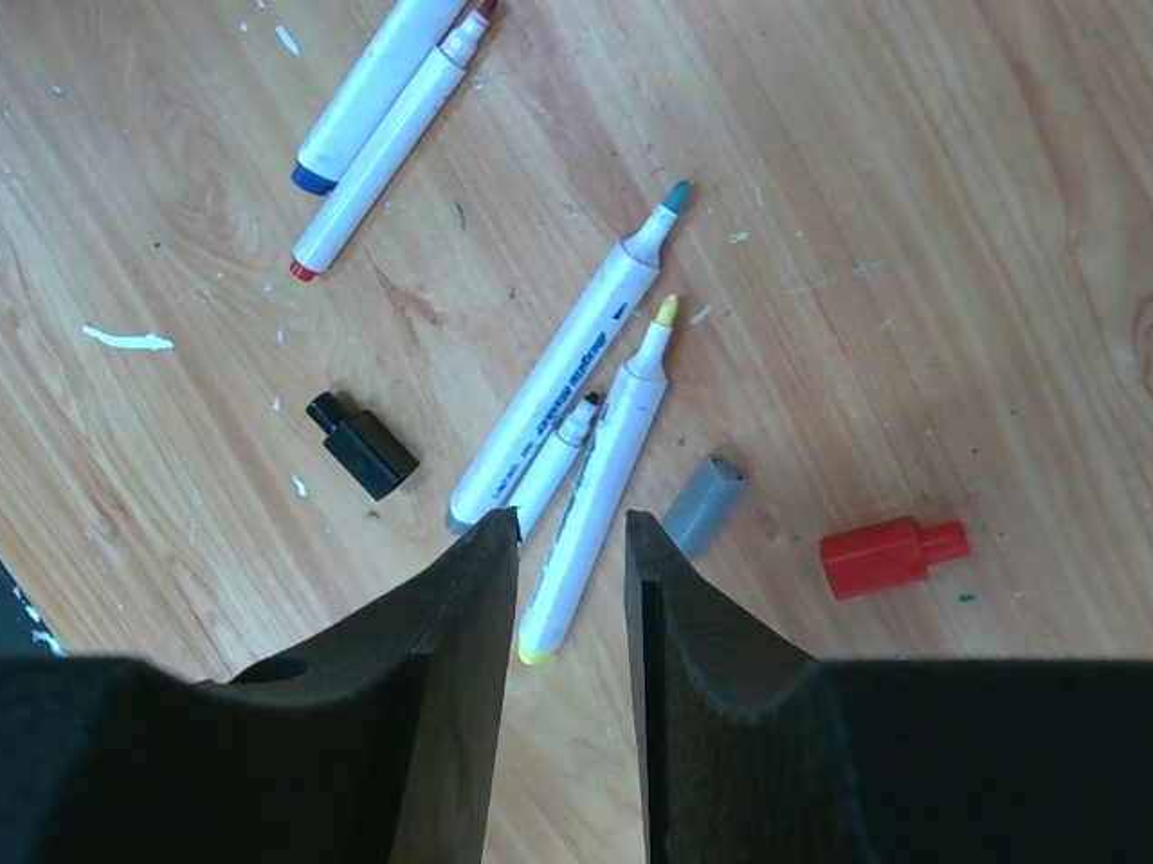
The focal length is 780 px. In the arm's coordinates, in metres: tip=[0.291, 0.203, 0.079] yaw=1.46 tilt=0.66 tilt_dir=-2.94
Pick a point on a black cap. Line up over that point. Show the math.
Black cap: pixel (361, 441)
Where the gripper would land: (624, 455)
Offset right in the image ≈ -0.073 m
Offset up in the image ≈ 0.000 m
Image right, in the arm's axes = (cos(yaw), sin(yaw)) = (cos(1.46), sin(1.46)) = (0.111, 0.994)
Image up, in the arm's axes = (-sin(yaw), cos(yaw)) = (-0.994, 0.111)
Move = offset right * image right + offset up * image up = -0.073 * (0.111, 0.994) + 0.000 * (-0.994, 0.111) = (-0.008, -0.073) m
New position = tip + move = (0.291, 0.203) + (-0.008, -0.073) = (0.283, 0.130) m
Length of the move = sqrt((-0.008)^2 + (-0.073)^2) = 0.073 m
Lined up before moving (within 0.02 m)? 0.073 >= 0.02, so no
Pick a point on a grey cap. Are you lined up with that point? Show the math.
Grey cap: pixel (716, 485)
Where the gripper would land: (624, 455)
Offset right in the image ≈ 0.024 m
Offset up in the image ≈ -0.005 m
Image right, in the arm's axes = (cos(yaw), sin(yaw)) = (cos(1.46), sin(1.46)) = (0.111, 0.994)
Image up, in the arm's axes = (-sin(yaw), cos(yaw)) = (-0.994, 0.111)
Move = offset right * image right + offset up * image up = 0.024 * (0.111, 0.994) + (-0.005) * (-0.994, 0.111) = (0.008, 0.023) m
New position = tip + move = (0.291, 0.203) + (0.008, 0.023) = (0.299, 0.226) m
Length of the move = sqrt(0.008^2 + 0.023^2) = 0.024 m
Lined up (within 0.02 m)? 0.024 >= 0.02, so no
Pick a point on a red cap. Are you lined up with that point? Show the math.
Red cap: pixel (880, 557)
Where the gripper would land: (624, 455)
Offset right in the image ≈ 0.064 m
Offset up in the image ≈ -0.020 m
Image right, in the arm's axes = (cos(yaw), sin(yaw)) = (cos(1.46), sin(1.46)) = (0.111, 0.994)
Image up, in the arm's axes = (-sin(yaw), cos(yaw)) = (-0.994, 0.111)
Move = offset right * image right + offset up * image up = 0.064 * (0.111, 0.994) + (-0.020) * (-0.994, 0.111) = (0.027, 0.061) m
New position = tip + move = (0.291, 0.203) + (0.027, 0.061) = (0.318, 0.264) m
Length of the move = sqrt(0.027^2 + 0.061^2) = 0.067 m
Lined up (within 0.02 m)? 0.067 >= 0.02, so no
